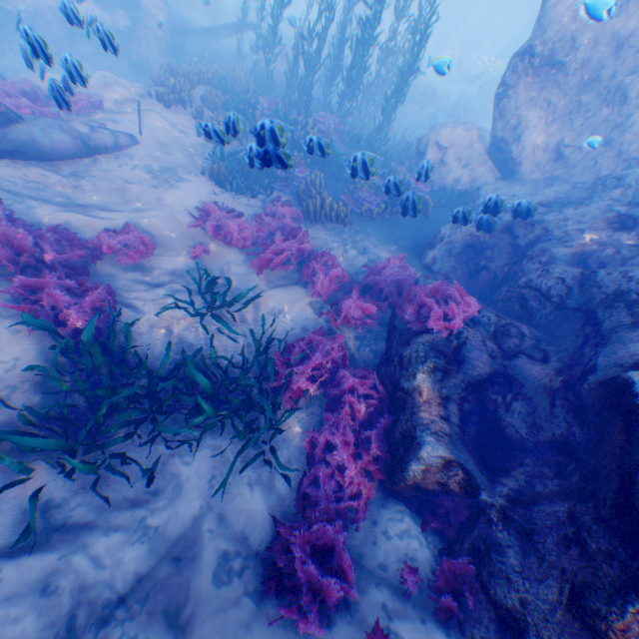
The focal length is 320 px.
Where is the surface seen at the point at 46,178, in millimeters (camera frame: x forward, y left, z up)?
(7883, 6737, 3486)

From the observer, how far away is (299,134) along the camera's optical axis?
11.5m

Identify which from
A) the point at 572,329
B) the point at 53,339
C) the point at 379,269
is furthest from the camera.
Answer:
the point at 379,269

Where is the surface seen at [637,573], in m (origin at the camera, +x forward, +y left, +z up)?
(3.01, -2.99, -2.39)

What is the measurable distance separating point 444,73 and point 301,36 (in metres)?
6.27

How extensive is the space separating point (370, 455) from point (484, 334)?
9.94 ft

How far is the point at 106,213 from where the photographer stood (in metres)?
7.84

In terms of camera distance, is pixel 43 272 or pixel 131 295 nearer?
pixel 43 272

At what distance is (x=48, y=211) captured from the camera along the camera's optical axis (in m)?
7.10

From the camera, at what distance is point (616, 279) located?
562 cm

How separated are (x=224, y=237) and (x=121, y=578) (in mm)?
6853

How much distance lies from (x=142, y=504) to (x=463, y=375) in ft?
17.3

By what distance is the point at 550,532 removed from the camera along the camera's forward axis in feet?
12.1

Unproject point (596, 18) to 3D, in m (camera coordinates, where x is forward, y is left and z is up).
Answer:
(6.25, -5.42, 5.89)

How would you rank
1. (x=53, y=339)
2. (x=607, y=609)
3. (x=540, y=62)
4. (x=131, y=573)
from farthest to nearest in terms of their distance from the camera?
(x=540, y=62) > (x=53, y=339) > (x=131, y=573) > (x=607, y=609)

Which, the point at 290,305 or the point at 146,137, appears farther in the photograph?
the point at 146,137

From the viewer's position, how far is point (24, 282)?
529cm

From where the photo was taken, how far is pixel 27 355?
494 cm

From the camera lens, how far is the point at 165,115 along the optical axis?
1184 centimetres

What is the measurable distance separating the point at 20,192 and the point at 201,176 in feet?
15.6

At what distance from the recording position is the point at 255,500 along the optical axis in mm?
4699

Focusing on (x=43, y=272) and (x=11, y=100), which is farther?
(x=11, y=100)

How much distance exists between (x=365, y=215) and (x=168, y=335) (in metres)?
7.29
